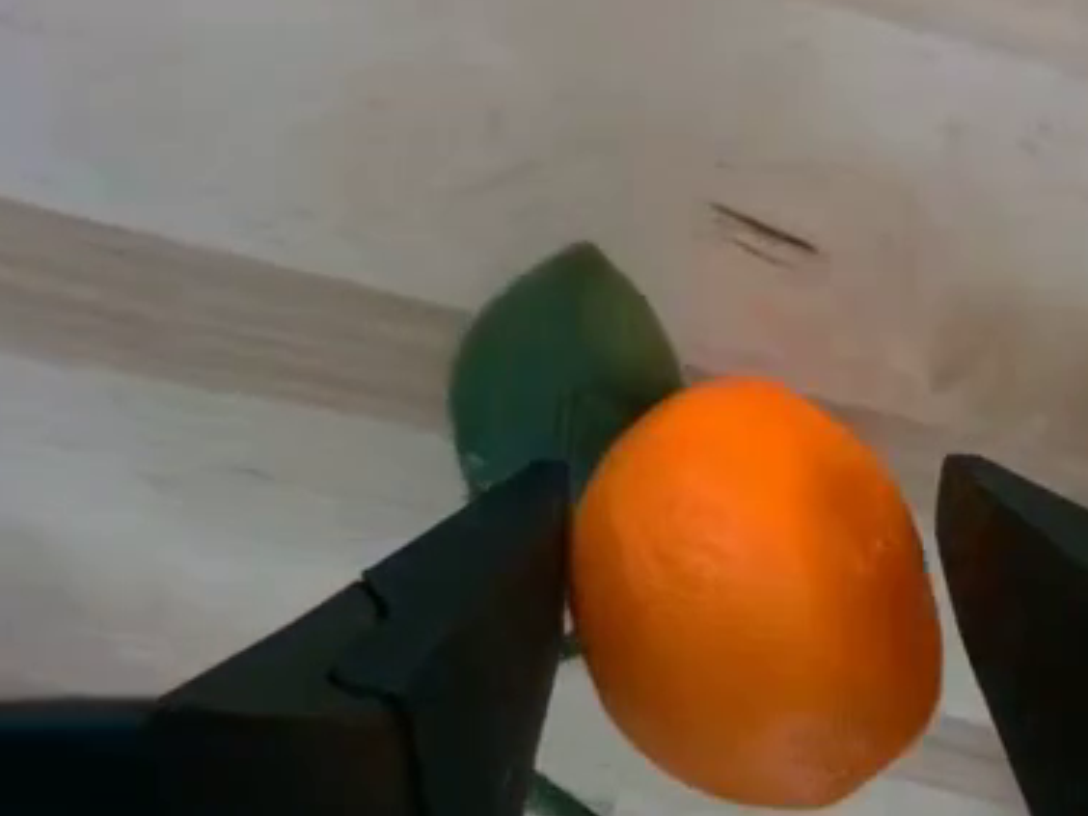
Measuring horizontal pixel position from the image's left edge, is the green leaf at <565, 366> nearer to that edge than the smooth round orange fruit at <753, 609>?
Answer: yes
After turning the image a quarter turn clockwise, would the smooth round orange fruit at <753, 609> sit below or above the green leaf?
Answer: below
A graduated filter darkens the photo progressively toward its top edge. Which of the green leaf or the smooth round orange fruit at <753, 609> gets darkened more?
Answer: the green leaf
